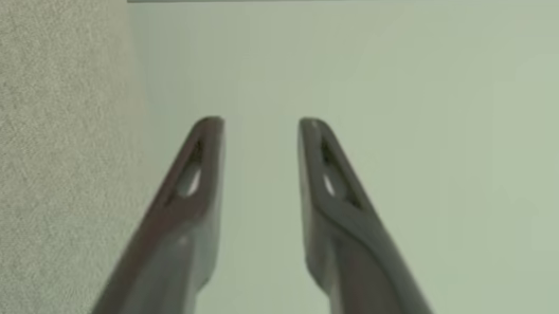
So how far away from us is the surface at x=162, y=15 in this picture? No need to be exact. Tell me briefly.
Depth: 76 cm.
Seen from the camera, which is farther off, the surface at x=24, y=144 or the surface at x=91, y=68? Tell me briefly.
The surface at x=91, y=68, by depth.
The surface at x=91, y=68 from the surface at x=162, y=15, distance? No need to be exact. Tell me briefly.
It comes to 47 cm.
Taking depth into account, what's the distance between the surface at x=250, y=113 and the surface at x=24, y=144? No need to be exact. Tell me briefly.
Roughly 64 cm.
